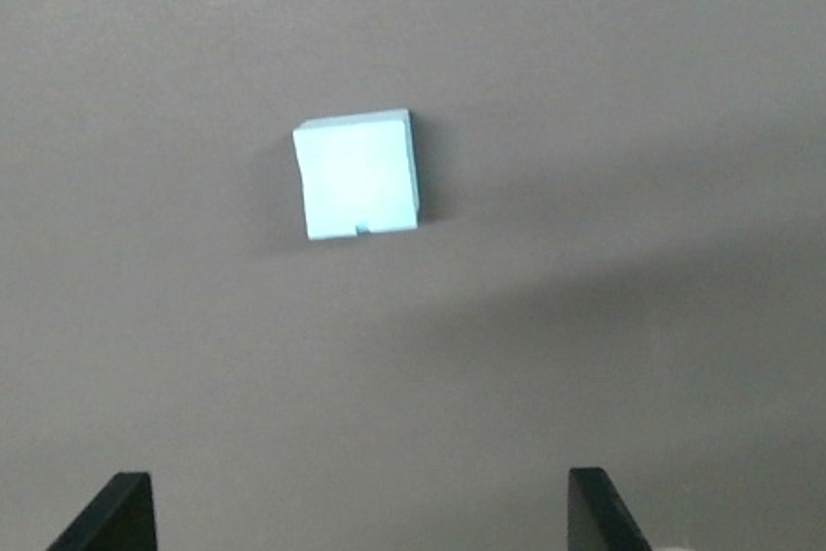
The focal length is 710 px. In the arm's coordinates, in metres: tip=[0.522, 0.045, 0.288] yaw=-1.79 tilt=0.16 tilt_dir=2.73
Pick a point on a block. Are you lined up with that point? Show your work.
Block: pixel (356, 158)
Where the gripper would land: (405, 238)
Error right in the picture ≈ -0.023 m
Error up in the picture ≈ 0.056 m
Picture right, in the arm's axes = (cos(yaw), sin(yaw)) = (cos(-1.79), sin(-1.79)) = (-0.217, -0.976)
Picture up, in the arm's axes = (-sin(yaw), cos(yaw)) = (0.976, -0.217)
Move = error right × picture right + error up × picture up = -0.023 × (-0.217, -0.976) + 0.056 × (0.976, -0.217) = (0.060, 0.010) m
Target = tip + move = (0.522, 0.045) + (0.060, 0.010) = (0.582, 0.055) m
Length of the move = √(0.060² + 0.010²) = 0.061 m
Lined up (within 0.02 m)? 0.061 ≥ 0.02, so no
